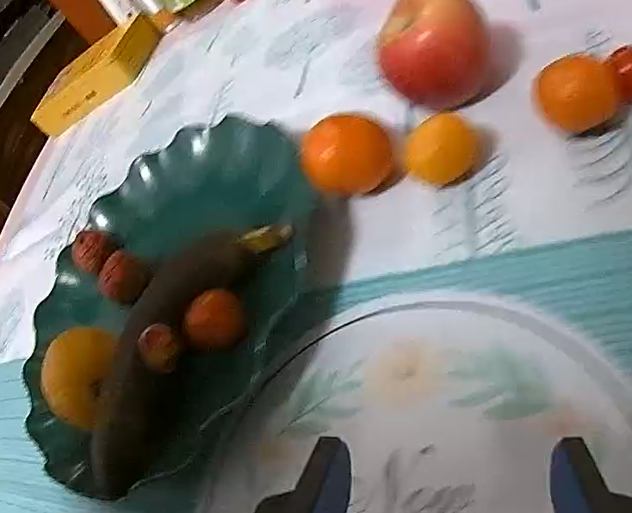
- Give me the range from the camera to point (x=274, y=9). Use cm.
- 48.2cm
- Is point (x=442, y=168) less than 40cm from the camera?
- Yes
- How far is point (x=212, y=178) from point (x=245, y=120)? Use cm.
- 4.4cm
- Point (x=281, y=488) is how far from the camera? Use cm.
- 20.8cm
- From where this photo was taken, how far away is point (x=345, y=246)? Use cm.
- 25.8cm
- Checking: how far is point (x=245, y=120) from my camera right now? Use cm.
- 32.2cm
